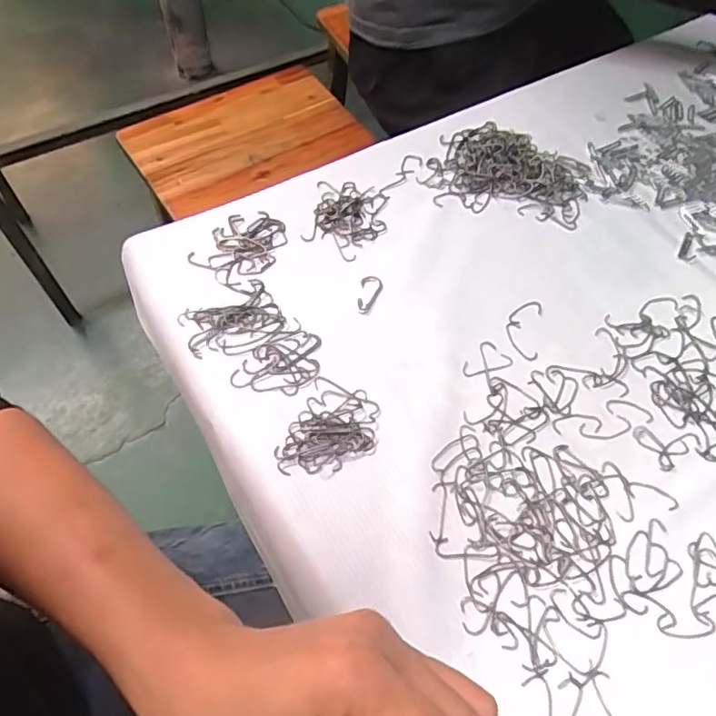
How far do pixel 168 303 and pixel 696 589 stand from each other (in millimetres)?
415

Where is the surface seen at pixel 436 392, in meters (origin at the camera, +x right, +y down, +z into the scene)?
(0.058, 0.025, 0.419)

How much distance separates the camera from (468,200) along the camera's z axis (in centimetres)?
52.0

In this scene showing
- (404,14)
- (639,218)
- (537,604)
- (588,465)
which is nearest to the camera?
(537,604)

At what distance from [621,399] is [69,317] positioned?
120.5 centimetres

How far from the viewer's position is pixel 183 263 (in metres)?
0.460

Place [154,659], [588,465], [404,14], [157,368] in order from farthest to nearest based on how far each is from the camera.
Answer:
1. [157,368]
2. [404,14]
3. [588,465]
4. [154,659]

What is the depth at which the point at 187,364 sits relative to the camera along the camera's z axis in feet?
1.373

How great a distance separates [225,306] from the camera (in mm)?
440

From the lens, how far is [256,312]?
441 mm

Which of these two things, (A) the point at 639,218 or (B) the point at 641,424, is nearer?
(B) the point at 641,424

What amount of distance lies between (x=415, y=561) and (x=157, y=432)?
0.962m

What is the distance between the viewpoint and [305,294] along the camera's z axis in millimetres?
447

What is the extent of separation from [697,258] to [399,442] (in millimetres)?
324

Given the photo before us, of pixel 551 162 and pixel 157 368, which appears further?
pixel 157 368

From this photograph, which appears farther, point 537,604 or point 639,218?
point 639,218

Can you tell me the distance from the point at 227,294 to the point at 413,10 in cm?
46.0

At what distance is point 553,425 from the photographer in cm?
41.2

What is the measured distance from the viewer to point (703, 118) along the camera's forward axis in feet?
1.960

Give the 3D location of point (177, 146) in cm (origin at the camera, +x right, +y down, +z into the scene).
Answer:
(-24.2, -28.4, 75.9)

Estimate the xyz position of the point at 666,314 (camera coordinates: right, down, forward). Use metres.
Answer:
(0.255, -0.036, 0.467)

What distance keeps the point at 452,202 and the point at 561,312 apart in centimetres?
14.3

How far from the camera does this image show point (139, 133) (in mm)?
782
